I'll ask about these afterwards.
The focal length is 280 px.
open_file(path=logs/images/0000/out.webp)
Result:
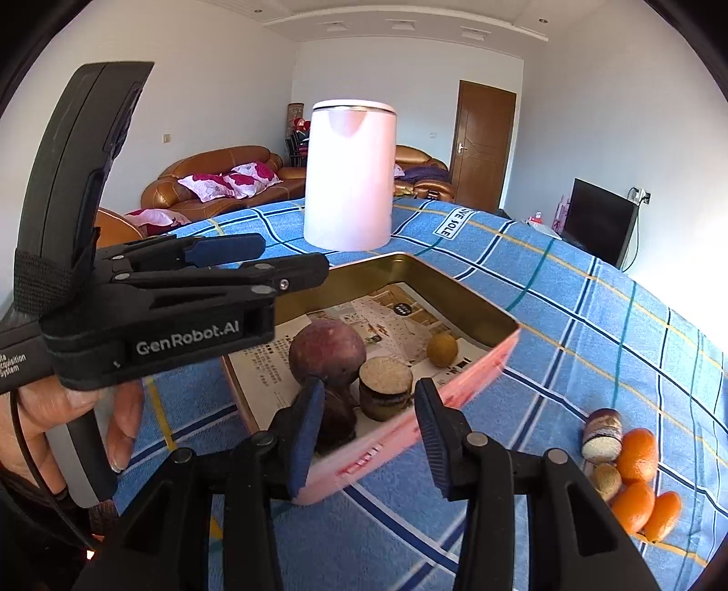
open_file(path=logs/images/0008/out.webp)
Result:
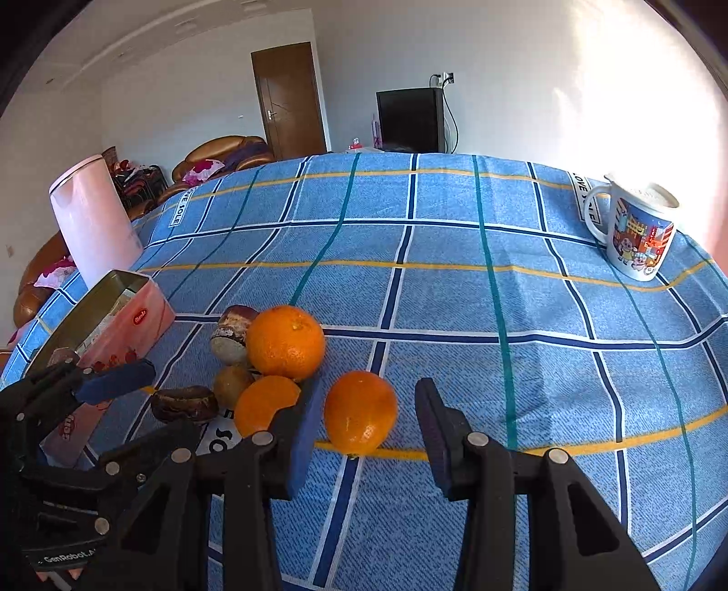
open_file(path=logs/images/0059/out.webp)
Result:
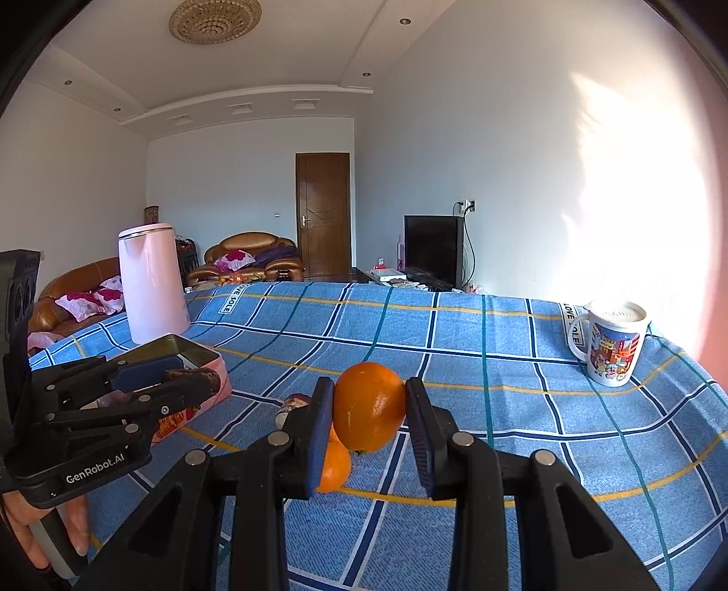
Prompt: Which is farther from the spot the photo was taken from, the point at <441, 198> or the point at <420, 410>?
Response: The point at <441, 198>.

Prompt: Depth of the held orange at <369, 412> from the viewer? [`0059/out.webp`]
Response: 11.0 centimetres.

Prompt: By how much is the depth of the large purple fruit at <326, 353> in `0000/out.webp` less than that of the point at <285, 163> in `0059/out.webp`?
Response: 362.6 centimetres.

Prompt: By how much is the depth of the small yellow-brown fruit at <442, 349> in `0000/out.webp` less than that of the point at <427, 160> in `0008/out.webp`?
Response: 10.2 centimetres.

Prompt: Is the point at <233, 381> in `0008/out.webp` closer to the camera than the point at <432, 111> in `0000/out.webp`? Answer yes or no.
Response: Yes.

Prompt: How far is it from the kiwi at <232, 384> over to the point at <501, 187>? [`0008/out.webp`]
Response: 33.0 centimetres.

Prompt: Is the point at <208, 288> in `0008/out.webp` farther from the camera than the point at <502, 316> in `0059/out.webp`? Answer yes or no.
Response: No.

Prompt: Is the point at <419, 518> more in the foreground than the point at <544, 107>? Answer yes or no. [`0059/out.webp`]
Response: Yes.

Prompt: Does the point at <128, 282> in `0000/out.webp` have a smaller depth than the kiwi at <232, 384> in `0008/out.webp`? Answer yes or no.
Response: Yes.

